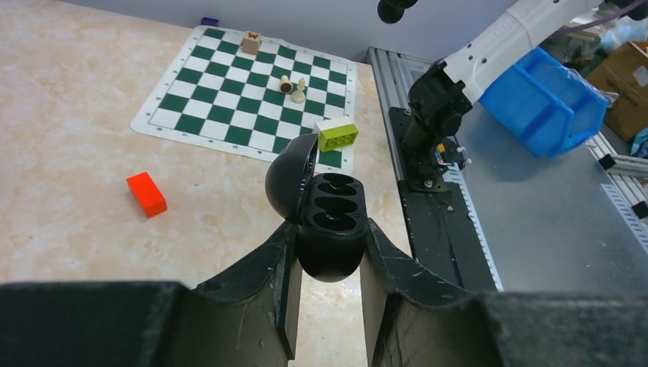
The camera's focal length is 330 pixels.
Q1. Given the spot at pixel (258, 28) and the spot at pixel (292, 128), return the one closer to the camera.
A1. The spot at pixel (292, 128).

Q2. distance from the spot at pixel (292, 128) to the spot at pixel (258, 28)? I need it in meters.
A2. 0.316 m.

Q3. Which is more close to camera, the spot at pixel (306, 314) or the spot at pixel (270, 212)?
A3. The spot at pixel (306, 314).

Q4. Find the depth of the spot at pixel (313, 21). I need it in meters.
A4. 0.724 m.

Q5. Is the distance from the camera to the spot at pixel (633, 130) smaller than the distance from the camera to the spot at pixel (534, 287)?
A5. No.

